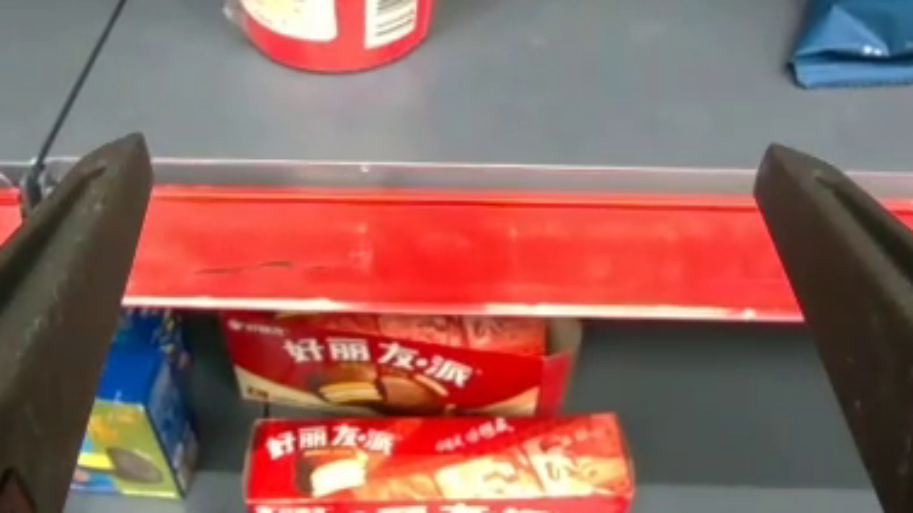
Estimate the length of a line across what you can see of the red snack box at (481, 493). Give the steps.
True size ≈ 22.8 cm
Endpoints: (248, 497), (630, 492)
Size in the image = √((630 − 248)² + (497 − 492)²) = 382 px
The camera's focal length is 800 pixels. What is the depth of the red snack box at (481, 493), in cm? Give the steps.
Depth = focal length × true size ÷ size in the image = 800 × 22.8 ÷ 382 = 47.7 cm
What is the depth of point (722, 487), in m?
0.57
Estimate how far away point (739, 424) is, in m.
0.61
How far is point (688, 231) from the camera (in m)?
0.24
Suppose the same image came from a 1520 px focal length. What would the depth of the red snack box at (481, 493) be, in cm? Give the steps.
Depth = focal length × true size ÷ size in the image = 1520 × 22.8 ÷ 382 = 90.7 cm
